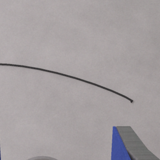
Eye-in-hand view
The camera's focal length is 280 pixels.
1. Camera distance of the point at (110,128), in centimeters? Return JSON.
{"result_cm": 40.2}
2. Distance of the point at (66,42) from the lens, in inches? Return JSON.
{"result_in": 18.3}
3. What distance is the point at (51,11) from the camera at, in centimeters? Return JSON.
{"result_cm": 49.3}
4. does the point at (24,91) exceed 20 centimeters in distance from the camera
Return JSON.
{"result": true}
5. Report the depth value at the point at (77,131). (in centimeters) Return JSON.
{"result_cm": 39.3}
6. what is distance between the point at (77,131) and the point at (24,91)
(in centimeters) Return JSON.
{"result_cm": 9.9}
